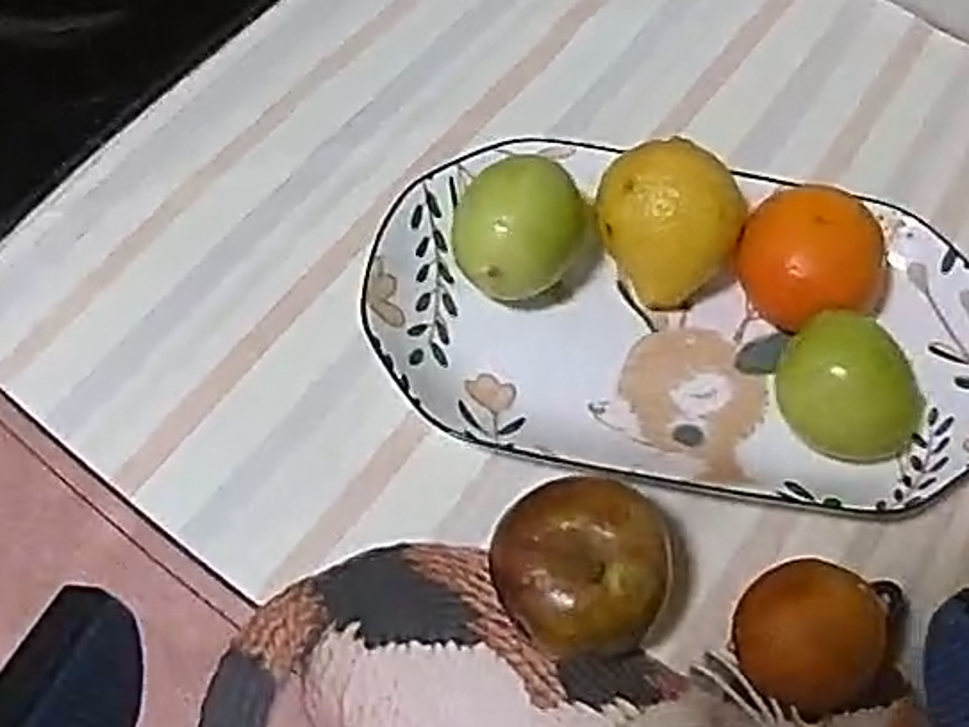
Operator: How far does the camera sit from the brown apple @ (584, 556)?
(a) 69.3 cm
(b) 36.1 cm
Robot: b
Operator: Width of the brown apple @ (584, 556) please.
(a) 1.7 cm
(b) 0.9 cm
(c) 3.2 cm
(d) 6.2 cm
Robot: d
Operator: Jaw opening for the yellow fruit @ (673, 209)?
(a) 2.2 cm
(b) 6.1 cm
(c) 1.3 cm
(d) 3.7 cm
Robot: b
Operator: Estimate depth: the yellow fruit @ (673, 209).
(a) 14.2 cm
(b) 24.9 cm
(c) 43.9 cm
(d) 77.2 cm
Robot: c
